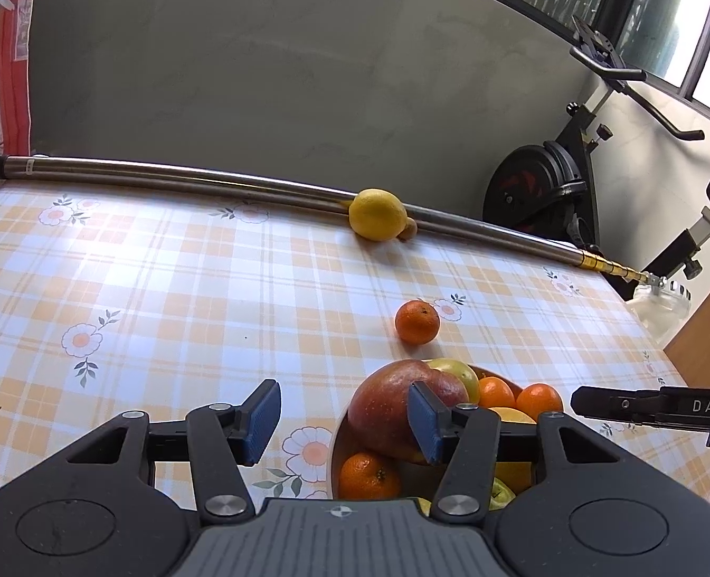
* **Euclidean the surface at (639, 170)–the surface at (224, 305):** 1467 millimetres.
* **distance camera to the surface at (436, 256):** 462 millimetres.
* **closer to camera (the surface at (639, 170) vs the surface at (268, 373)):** The surface at (268, 373).
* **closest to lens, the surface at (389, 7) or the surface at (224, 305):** The surface at (224, 305).
